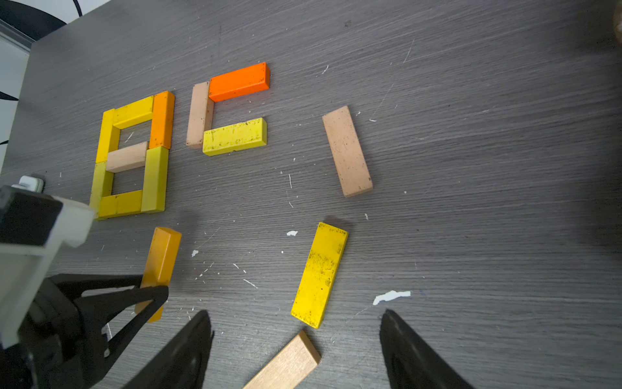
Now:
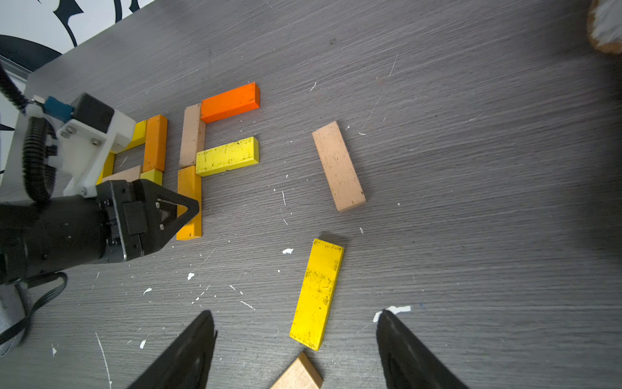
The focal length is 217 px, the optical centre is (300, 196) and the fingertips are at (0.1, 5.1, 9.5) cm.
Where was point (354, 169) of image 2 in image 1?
[362, 155]
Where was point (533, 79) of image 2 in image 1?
[551, 73]
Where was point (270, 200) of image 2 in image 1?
[277, 182]
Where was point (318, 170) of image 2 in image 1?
[326, 155]
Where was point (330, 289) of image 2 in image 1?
[333, 271]
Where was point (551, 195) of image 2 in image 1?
[559, 191]
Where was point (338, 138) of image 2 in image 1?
[348, 123]
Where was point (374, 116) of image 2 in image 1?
[385, 103]
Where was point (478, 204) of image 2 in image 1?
[485, 196]
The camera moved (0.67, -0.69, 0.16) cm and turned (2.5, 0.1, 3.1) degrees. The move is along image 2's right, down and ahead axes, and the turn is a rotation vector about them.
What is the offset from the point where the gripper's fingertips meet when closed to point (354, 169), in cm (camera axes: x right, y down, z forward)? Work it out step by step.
Same point in image 1: (362, 155)
Lens distortion: small
Corrected for the turn = (362, 155) rotated by (-2.5, -0.1, -3.1) degrees = (359, 162)
Shift in y = 162 - 169 = -7 px, too small to triangulate
Depth ≈ 22.0 cm
Right of the camera ≈ 5.4 cm
Down from the camera ≈ -2.5 cm
Offset = (right, down, depth) - fingertips = (5.4, -2.5, 22.0) - (0.1, 5.1, 9.5) = (5.3, -7.6, 12.5) cm
Between the fingers? no
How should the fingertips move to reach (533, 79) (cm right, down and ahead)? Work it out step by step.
Same point in image 1: (551, 73)
Lens distortion: small
Corrected for the turn = (551, 73) rotated by (-2.5, -0.1, -3.1) degrees = (537, 73)
Shift in y = 73 - 79 = -6 px, too small to triangulate
Depth ≈ 19.1 cm
Right of the camera ≈ 20.6 cm
Down from the camera ≈ -9.5 cm
Offset = (right, down, depth) - fingertips = (20.6, -9.5, 19.1) - (0.1, 5.1, 9.5) = (20.5, -14.6, 9.6) cm
Between the fingers? no
